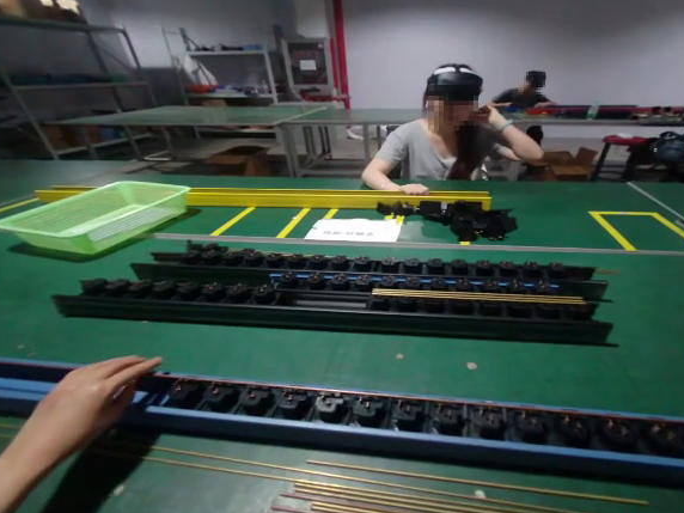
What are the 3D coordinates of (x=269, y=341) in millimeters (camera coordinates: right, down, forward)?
(-100, 163, 582)

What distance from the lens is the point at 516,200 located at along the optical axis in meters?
0.956

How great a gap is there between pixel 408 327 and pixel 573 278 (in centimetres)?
30.4

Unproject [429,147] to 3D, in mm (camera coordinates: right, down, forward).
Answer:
(297, -487, 1198)

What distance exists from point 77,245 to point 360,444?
78.1cm

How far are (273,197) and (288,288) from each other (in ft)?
1.526

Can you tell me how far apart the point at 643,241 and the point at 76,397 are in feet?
3.233

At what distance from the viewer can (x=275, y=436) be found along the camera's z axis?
0.429 m

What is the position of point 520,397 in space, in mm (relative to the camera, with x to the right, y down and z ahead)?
(221, 231, 449)

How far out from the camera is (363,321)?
0.543 m

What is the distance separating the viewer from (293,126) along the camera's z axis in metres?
2.697

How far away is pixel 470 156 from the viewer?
1203mm

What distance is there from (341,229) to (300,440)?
59.1 cm

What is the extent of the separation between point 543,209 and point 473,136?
47.0 centimetres

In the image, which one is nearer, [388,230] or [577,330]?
[577,330]

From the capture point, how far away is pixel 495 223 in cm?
82.0

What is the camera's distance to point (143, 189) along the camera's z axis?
1084mm

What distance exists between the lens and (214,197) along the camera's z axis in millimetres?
1022

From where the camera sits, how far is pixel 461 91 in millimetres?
944
